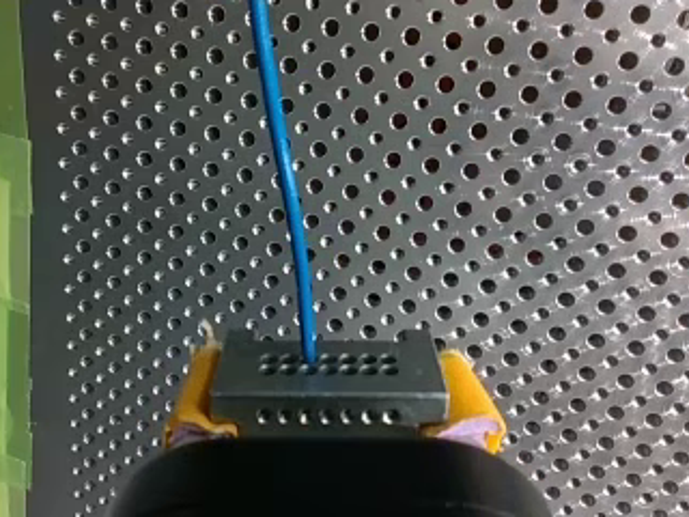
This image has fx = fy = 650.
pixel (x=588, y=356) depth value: 14.0 in
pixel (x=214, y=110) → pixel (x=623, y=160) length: 8.3 in
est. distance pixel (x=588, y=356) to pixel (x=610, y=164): 4.1 in
